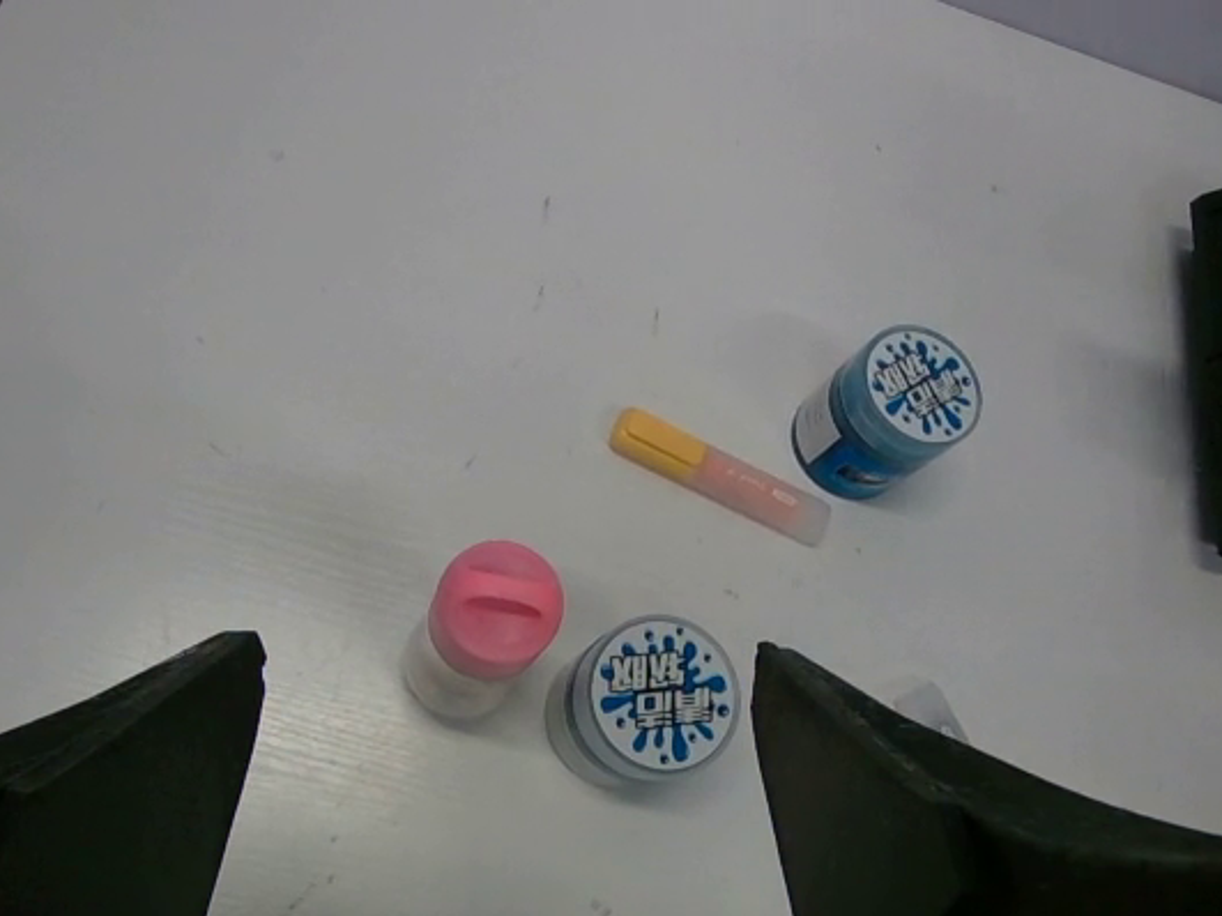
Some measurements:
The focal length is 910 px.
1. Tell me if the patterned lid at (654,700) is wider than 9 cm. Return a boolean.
false
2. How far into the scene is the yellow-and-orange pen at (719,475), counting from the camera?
Roughly 44.7 cm.
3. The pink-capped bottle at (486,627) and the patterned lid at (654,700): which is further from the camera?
That would be the patterned lid.
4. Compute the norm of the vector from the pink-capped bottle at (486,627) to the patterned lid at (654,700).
I get 9.3 cm.
